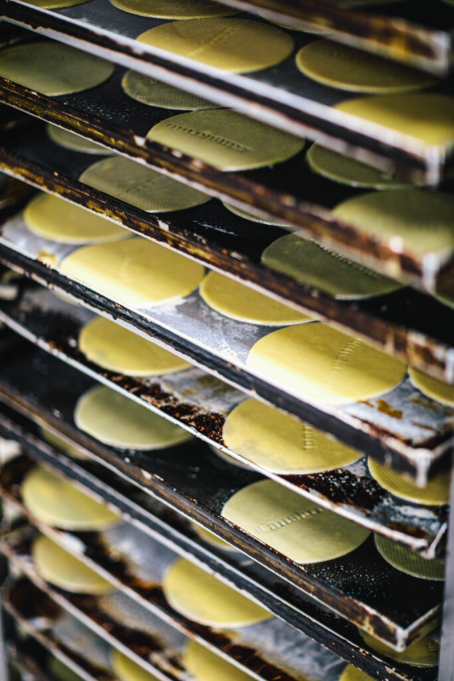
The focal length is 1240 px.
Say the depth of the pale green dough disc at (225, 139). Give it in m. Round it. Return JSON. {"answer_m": 1.3}
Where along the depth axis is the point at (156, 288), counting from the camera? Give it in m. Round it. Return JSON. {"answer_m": 1.5}
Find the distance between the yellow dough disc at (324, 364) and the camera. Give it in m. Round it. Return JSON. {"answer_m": 1.4}
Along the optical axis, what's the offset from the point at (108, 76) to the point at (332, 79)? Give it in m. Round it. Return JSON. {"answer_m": -0.3}
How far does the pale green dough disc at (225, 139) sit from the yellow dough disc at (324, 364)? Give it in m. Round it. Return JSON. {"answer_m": 0.3}
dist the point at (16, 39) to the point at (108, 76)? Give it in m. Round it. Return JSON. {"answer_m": 0.2}
